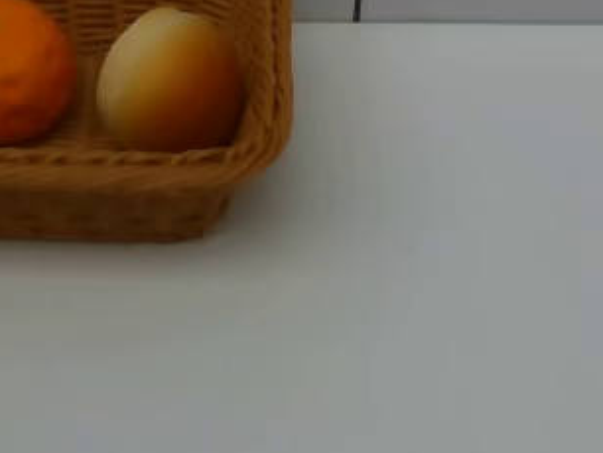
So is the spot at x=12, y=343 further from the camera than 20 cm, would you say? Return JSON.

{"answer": true}

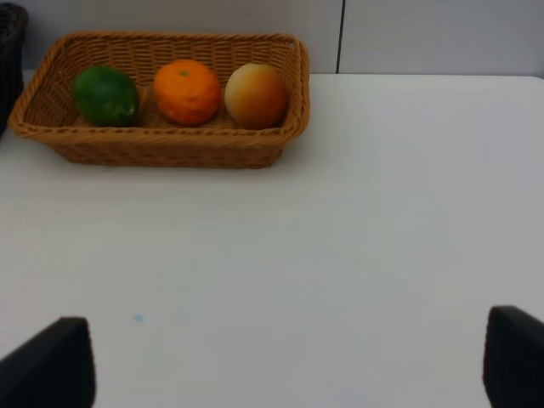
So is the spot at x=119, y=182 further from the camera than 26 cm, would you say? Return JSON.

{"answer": true}

